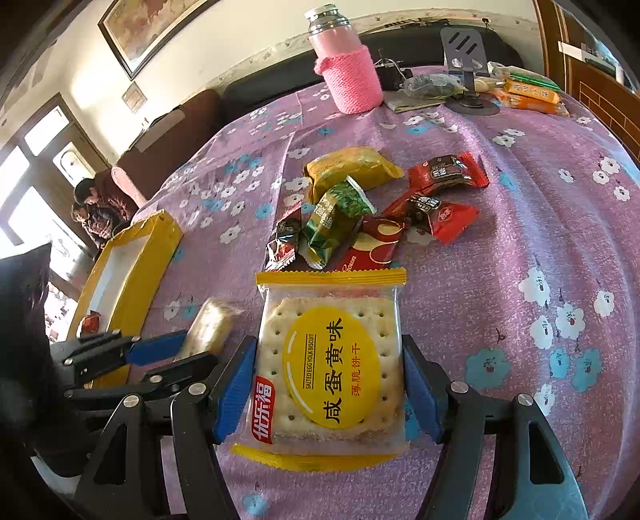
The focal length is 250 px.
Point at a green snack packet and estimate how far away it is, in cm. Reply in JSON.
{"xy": [345, 203], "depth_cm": 15.2}
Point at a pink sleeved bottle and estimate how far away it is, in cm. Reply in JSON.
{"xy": [345, 64], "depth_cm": 24.2}
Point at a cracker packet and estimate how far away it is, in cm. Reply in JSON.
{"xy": [327, 391], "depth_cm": 9.1}
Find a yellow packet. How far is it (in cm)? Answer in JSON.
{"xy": [361, 163], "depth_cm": 17.9}
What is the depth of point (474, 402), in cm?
6.3
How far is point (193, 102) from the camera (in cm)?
119.2
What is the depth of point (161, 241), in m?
0.25
